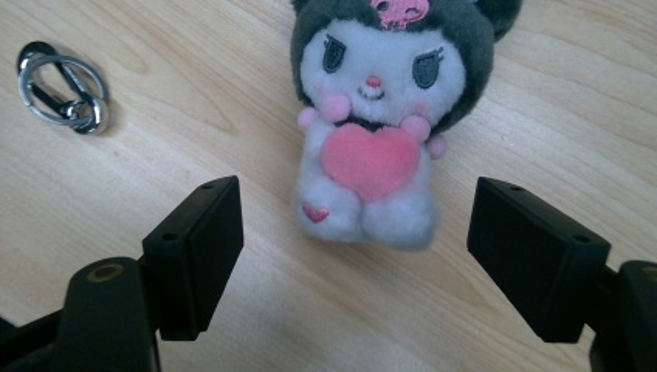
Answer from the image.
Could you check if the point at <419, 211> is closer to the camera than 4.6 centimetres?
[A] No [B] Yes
A
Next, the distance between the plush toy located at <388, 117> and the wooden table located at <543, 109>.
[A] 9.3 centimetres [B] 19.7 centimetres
A
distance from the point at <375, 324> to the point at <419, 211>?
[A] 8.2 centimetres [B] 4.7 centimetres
A
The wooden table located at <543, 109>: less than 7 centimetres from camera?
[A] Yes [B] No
B
